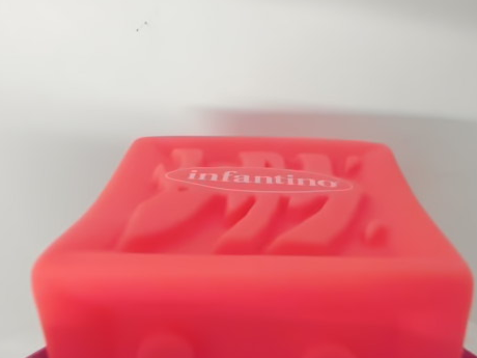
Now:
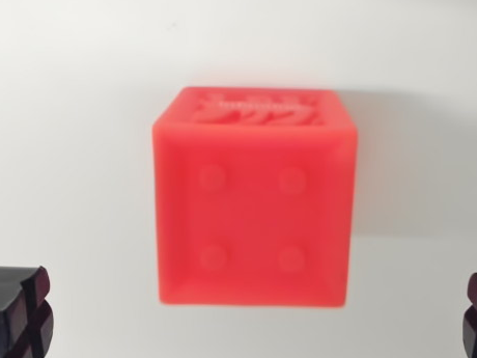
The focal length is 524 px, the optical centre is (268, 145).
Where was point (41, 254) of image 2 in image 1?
out of view
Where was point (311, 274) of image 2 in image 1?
out of view
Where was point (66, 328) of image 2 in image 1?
out of view
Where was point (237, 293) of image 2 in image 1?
out of view
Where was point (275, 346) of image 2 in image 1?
out of view
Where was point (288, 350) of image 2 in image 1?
out of view
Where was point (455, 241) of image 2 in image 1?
out of view
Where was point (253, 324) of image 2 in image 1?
out of view
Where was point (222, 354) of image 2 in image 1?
out of view
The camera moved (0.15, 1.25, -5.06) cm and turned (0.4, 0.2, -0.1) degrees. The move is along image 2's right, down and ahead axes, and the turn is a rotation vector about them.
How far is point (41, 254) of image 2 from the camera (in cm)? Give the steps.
In image 1: out of view, so can't triangulate
Estimated depth ≈ 20.2 cm
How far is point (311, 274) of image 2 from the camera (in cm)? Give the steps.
In image 1: out of view, so can't triangulate
Estimated depth ≈ 14.8 cm
